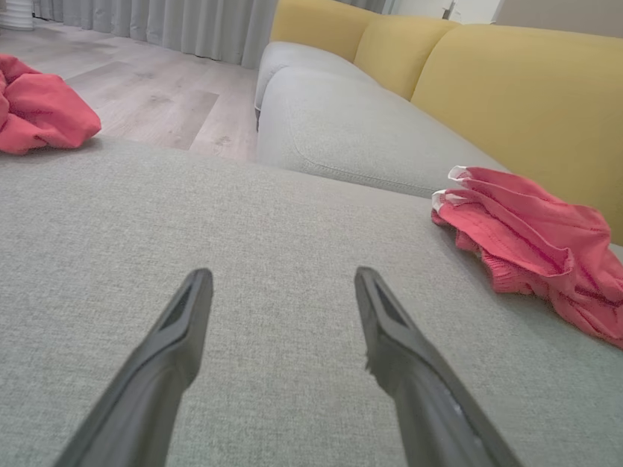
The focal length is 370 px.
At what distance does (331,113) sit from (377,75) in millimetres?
1391

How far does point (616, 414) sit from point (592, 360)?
0.135 ft

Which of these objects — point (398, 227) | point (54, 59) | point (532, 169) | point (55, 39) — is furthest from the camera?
point (55, 39)

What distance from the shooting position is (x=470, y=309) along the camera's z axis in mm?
268

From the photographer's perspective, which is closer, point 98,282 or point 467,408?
point 467,408

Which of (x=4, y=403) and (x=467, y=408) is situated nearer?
(x=467, y=408)

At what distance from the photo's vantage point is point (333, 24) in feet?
8.522

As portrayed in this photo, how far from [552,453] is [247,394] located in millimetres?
161

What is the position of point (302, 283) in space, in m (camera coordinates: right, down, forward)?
(-0.006, 0.033, 0.241)

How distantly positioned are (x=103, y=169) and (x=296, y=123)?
520 mm

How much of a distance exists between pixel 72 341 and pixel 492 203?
0.314m

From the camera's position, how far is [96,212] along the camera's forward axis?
0.250 metres

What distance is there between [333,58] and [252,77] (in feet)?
3.857

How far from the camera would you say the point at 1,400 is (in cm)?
13.3

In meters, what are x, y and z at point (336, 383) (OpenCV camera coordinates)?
(0.013, 0.078, 0.186)

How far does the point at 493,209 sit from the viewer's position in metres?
0.315

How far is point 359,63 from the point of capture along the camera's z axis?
250.1cm

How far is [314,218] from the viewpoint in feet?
1.057

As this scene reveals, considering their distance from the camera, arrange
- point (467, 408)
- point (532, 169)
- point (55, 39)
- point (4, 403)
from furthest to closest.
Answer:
1. point (55, 39)
2. point (532, 169)
3. point (4, 403)
4. point (467, 408)

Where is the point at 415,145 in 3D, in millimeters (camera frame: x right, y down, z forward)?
(212, -180, 772)

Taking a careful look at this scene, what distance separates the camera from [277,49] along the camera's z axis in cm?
211.7

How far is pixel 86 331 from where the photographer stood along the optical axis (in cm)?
16.9

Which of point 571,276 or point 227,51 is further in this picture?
point 227,51
